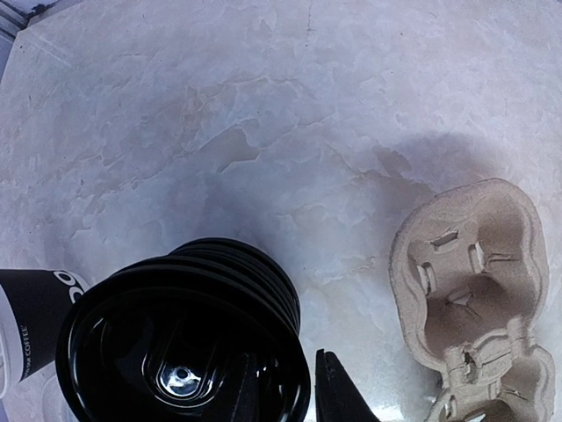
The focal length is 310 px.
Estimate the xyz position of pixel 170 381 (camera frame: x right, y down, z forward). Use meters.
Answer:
(-0.044, 0.068, 0.105)

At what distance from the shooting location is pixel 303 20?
0.213 m

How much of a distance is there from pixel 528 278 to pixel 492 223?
0.145 feet

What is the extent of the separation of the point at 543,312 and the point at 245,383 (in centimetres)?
24.6

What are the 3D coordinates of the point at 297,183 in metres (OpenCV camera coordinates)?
(0.010, -0.019, 0.206)

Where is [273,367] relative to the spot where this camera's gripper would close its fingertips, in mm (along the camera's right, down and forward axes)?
(-4, 1, 0)

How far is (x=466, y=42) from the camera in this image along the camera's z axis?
19.6 centimetres

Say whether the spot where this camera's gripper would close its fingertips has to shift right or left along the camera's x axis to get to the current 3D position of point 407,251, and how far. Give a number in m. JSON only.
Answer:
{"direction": "right", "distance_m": 0.067}

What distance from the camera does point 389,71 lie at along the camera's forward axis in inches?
7.97

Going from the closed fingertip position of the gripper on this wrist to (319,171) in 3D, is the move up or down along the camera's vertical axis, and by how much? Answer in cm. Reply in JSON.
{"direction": "up", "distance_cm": 7.7}

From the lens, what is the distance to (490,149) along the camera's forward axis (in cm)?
19.0

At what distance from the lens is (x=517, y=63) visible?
0.189 metres

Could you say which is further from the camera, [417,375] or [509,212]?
[417,375]

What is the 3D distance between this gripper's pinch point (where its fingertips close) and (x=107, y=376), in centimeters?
7.0

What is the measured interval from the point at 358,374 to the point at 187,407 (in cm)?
13.3

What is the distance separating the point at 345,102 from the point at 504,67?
0.147 m

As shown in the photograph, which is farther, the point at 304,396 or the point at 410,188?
the point at 410,188

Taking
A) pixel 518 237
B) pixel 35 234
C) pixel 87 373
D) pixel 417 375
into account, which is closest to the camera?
pixel 87 373

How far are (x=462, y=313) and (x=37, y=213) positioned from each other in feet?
1.198

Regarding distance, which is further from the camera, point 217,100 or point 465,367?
point 217,100

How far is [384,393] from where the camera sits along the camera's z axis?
19.0 centimetres

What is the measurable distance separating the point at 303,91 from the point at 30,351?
253 mm

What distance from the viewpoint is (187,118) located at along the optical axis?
0.218 meters

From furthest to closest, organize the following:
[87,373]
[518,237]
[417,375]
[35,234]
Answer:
[35,234]
[417,375]
[518,237]
[87,373]

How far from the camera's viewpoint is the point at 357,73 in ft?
0.673

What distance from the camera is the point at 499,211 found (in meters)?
0.161

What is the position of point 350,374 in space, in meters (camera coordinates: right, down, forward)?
(0.048, 0.114, 0.194)
